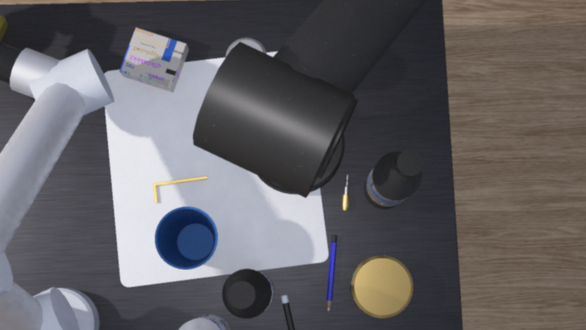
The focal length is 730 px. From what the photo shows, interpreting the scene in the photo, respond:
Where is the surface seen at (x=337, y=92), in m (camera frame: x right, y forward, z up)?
(0.040, 0.646, 0.064)

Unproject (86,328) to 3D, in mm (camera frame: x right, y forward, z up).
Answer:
(-276, 983, -219)

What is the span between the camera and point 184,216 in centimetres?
98.9

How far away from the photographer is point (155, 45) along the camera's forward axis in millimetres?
1052

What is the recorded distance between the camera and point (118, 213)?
3.421ft

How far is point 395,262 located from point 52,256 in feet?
1.572

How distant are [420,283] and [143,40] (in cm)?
52.4

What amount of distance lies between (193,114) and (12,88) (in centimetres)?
24.6

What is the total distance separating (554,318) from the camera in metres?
1.764

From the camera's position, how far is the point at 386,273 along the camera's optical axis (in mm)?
995

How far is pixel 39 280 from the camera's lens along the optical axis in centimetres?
102.8

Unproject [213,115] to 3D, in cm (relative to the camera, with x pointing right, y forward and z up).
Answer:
(-6.8, 63.0, 4.2)

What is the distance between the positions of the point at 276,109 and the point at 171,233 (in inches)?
16.87

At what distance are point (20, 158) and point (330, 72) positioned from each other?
0.394 meters

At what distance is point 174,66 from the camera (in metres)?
1.047

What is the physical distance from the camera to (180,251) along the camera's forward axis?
103.0cm

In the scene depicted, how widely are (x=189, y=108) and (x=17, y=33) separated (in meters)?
0.276

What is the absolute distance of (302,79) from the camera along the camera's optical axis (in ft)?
2.109
